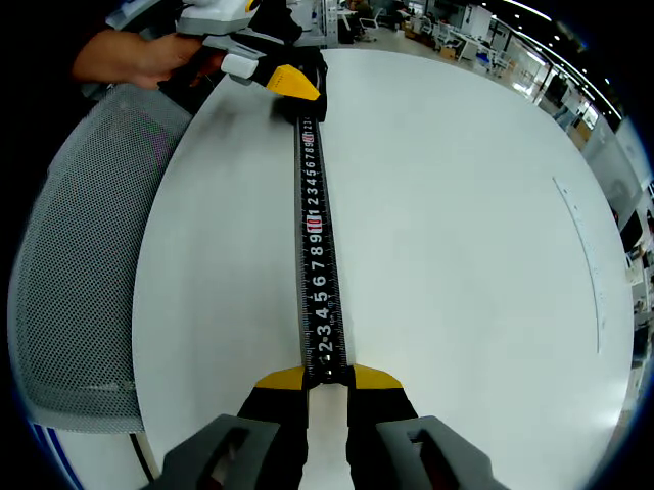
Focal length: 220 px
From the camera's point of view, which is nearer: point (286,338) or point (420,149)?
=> point (286,338)
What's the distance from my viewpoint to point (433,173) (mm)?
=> about 168 mm
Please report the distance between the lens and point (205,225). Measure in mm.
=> about 162 mm
